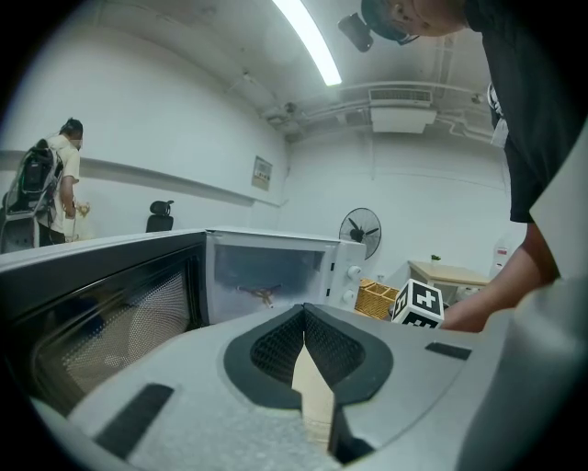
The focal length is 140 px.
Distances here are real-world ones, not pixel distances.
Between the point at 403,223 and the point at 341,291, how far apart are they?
2.107m

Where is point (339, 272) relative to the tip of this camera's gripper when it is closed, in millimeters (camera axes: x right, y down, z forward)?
(110, 51, 267)

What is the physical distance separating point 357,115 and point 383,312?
296.2cm

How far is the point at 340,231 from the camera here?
1.936m

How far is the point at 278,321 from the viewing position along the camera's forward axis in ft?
0.266

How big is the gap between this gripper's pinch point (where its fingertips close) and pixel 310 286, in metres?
0.352

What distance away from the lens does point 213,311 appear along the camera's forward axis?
282 mm

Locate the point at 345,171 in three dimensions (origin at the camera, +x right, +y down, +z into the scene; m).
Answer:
(0.862, -1.150, 2.277)

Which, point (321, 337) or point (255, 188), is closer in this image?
point (321, 337)

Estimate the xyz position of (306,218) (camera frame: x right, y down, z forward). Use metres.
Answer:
(0.170, -0.335, 2.642)

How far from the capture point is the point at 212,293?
27.9cm

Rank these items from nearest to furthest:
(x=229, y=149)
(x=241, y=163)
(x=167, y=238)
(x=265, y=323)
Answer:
1. (x=265, y=323)
2. (x=167, y=238)
3. (x=229, y=149)
4. (x=241, y=163)

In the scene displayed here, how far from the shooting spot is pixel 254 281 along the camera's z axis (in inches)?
20.96

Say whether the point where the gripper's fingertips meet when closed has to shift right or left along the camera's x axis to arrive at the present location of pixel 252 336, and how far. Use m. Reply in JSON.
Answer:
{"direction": "left", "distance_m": 0.032}

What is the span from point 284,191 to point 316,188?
0.741m

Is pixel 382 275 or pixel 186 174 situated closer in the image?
pixel 186 174

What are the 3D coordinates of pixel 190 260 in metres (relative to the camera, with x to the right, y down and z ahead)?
(-0.189, 0.044, 0.209)

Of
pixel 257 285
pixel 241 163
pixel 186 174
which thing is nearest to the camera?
pixel 257 285

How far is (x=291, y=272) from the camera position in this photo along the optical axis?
1.909ft

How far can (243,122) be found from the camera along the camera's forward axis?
1.781m

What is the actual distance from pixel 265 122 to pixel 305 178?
132.6 cm

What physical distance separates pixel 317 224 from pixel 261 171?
55.63 inches

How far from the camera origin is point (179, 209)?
1.387 meters

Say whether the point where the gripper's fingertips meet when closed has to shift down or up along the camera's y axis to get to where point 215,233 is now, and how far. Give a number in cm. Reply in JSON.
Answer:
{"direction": "up", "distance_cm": 5.9}

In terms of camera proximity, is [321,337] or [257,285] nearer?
[321,337]

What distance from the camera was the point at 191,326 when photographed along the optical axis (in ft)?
0.658

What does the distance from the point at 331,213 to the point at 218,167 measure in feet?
6.325
